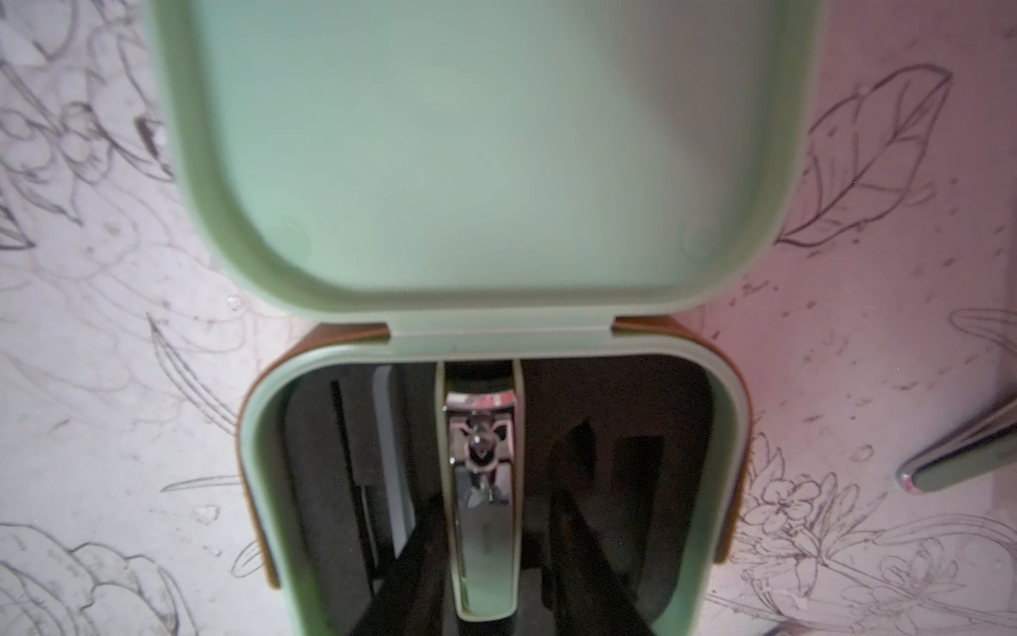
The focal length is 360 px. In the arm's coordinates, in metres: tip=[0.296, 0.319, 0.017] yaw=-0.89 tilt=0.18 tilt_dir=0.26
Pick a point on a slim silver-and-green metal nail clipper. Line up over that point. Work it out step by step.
Slim silver-and-green metal nail clipper: pixel (483, 529)
Where the gripper would land: (503, 513)
Gap right in the picture ~ -0.005 m
Gap up in the picture ~ 0.005 m (measured in the arm's xy plane; from this camera angle, the point appears below the landing spot)
Picture right, in the arm's axes = (cos(yaw), sin(yaw)) = (cos(-0.89), sin(-0.89)) = (0.629, -0.777)
Picture up, in the arm's axes = (-sin(yaw), cos(yaw)) = (0.777, 0.629)
Move = gap right * picture right + gap up * picture up = -0.005 * (0.629, -0.777) + 0.005 * (0.777, 0.629) = (0.001, 0.007) m
Target = tip + move = (0.296, 0.319) + (0.001, 0.007) = (0.297, 0.326) m
Length of the move = sqrt(0.001**2 + 0.007**2) = 0.007 m
Lined up before moving (within 0.02 m)? 0.007 < 0.02, so yes
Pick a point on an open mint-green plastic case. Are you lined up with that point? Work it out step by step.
Open mint-green plastic case: pixel (258, 440)
Where the gripper would land: (503, 513)
Gap right in the picture ~ -0.050 m
Gap up in the picture ~ 0.032 m
Picture right, in the arm's axes = (cos(yaw), sin(yaw)) = (cos(-0.89), sin(-0.89)) = (0.629, -0.777)
Picture up, in the arm's axes = (-sin(yaw), cos(yaw)) = (0.777, 0.629)
Move = gap right * picture right + gap up * picture up = -0.050 * (0.629, -0.777) + 0.032 * (0.777, 0.629) = (-0.007, 0.059) m
Target = tip + move = (0.296, 0.319) + (-0.007, 0.059) = (0.289, 0.378) m
Length of the move = sqrt((-0.007)**2 + 0.059**2) = 0.059 m
Lined up (within 0.02 m)? 0.059 >= 0.02, so no
